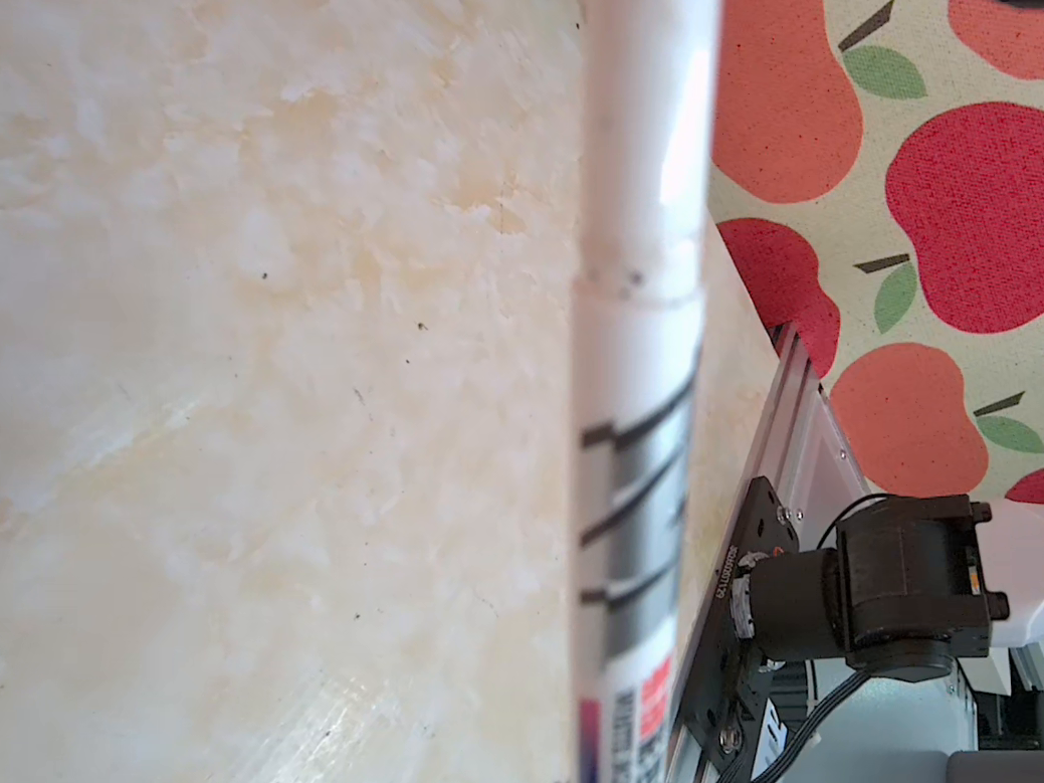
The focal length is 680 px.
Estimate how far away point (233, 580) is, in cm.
20.4
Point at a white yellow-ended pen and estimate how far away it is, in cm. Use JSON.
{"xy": [620, 708], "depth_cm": 6.9}
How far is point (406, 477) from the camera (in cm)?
26.2
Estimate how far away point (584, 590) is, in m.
0.066
